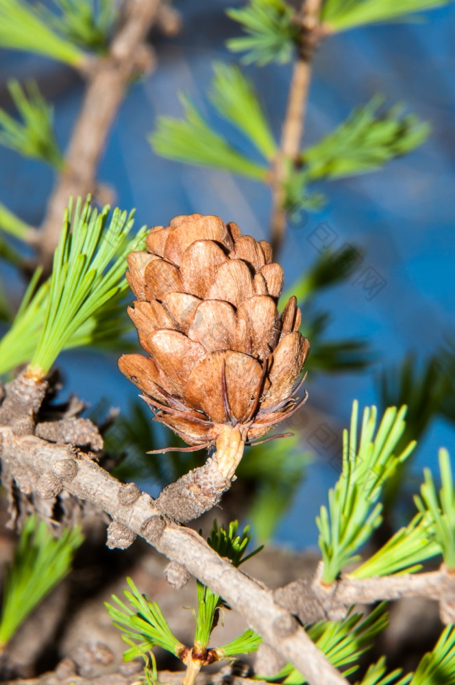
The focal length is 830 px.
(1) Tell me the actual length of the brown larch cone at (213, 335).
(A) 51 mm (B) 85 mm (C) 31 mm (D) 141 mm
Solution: C
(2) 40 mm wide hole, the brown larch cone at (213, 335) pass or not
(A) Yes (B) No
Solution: A
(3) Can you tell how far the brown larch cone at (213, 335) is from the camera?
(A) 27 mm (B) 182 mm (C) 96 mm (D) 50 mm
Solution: C
